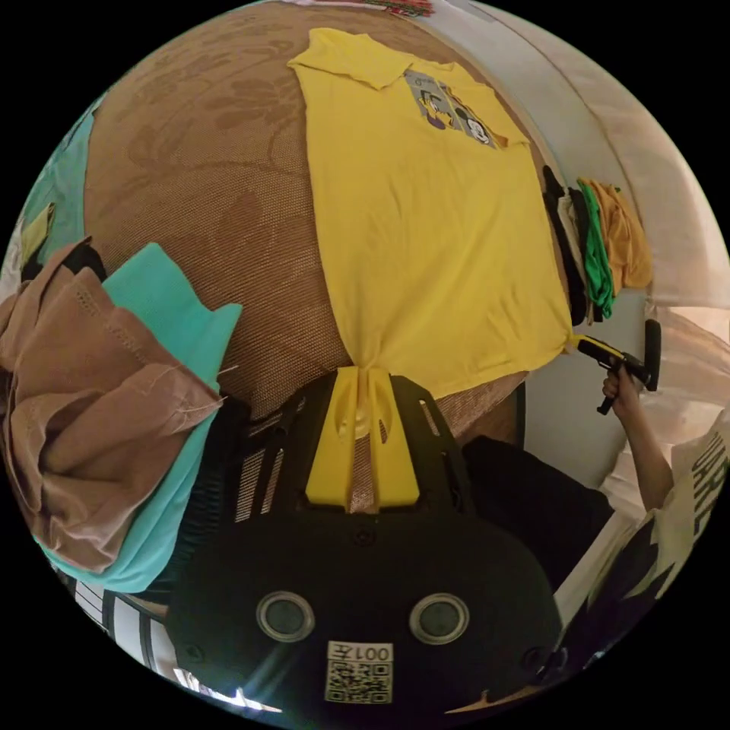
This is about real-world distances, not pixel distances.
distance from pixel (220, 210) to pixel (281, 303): 9 centimeters
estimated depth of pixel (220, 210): 11 centimeters
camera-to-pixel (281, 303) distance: 15 centimeters
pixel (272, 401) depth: 16 centimeters
